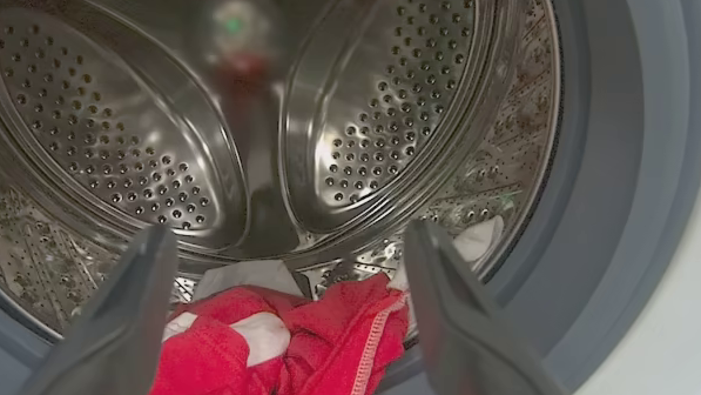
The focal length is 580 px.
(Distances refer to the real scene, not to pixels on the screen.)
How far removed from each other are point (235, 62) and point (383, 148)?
169mm

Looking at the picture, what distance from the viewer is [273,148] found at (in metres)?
0.56

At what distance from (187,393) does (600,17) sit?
23.4 cm

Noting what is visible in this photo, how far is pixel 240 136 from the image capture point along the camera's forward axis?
548 mm

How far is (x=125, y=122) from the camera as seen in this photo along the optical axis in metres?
0.53

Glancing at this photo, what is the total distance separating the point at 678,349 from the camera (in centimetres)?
26.1

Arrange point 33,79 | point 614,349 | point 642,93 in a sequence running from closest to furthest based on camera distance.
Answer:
point 642,93 < point 614,349 < point 33,79

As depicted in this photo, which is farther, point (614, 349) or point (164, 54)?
point (164, 54)

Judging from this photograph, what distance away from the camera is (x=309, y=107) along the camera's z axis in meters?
0.54

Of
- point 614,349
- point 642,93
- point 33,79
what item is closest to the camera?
point 642,93

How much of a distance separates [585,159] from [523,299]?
0.07 meters

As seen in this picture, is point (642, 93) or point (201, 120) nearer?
point (642, 93)

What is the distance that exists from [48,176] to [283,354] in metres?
0.35

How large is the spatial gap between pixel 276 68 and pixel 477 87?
7.44 inches

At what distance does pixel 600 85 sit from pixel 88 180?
482 mm

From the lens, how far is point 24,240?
46.1 cm

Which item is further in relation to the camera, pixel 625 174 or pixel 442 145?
pixel 442 145

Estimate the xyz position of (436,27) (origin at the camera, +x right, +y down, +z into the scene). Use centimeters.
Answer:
(7.8, -15.6, 53.2)

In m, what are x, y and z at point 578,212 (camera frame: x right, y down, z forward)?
(0.094, 0.006, 0.248)

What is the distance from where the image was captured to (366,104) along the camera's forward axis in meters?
0.55

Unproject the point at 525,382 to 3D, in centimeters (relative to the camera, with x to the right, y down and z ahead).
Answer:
(2.1, 2.3, 7.3)

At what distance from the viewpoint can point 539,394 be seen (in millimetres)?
71

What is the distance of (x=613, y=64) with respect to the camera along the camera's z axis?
20.8 centimetres
